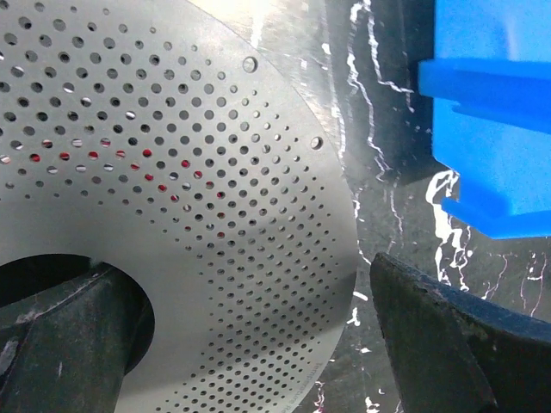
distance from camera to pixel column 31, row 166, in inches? 3.4 inches
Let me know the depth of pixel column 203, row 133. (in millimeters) 96 millimeters
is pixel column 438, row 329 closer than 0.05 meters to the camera No
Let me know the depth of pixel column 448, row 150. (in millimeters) 195 millimeters
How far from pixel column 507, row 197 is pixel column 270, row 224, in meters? 0.111 meters
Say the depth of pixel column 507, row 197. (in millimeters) 161 millimeters
